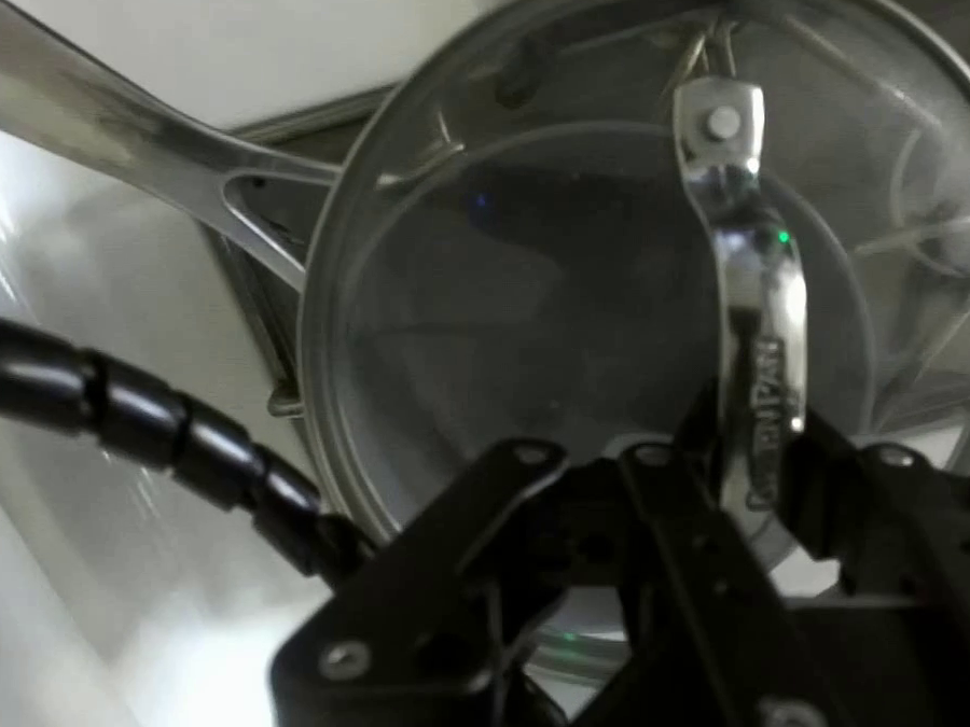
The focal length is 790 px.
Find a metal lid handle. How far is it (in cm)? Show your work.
Position in the image: (751, 276)
Edge pixels: (717, 74), (780, 463)
Size in the image = √((780 - 717)² + (463 - 74)²) = 394 px
Real size ≈ 7.6 cm
Distance from the camera = focal length × real size / size in the image = 790 × 7.6 / 394 = 15.2 cm
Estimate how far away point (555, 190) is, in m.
0.174
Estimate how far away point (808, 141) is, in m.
0.175
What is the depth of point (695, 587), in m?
0.088
